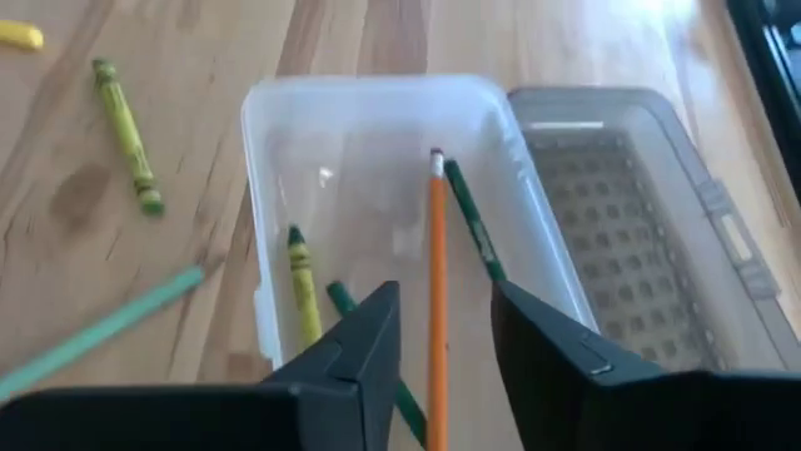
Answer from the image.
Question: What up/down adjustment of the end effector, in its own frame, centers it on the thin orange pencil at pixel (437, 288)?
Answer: Down 4.1 centimetres.

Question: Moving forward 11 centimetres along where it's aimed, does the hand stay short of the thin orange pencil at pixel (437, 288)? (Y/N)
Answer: N.

